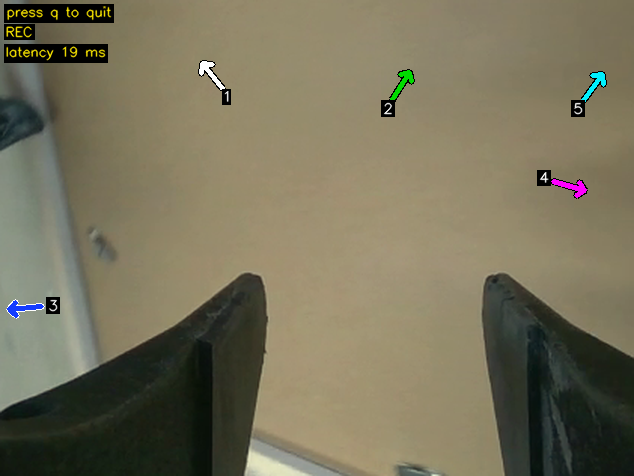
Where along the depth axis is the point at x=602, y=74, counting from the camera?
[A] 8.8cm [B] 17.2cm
[B]
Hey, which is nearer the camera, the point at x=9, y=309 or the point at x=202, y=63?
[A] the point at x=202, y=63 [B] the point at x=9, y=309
[A]
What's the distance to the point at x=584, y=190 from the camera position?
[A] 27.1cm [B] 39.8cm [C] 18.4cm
[C]
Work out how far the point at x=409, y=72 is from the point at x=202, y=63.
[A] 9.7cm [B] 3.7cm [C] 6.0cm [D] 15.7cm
[A]
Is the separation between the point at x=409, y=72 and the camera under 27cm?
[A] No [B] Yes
[B]
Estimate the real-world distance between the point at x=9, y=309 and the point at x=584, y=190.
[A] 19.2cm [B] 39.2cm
[B]
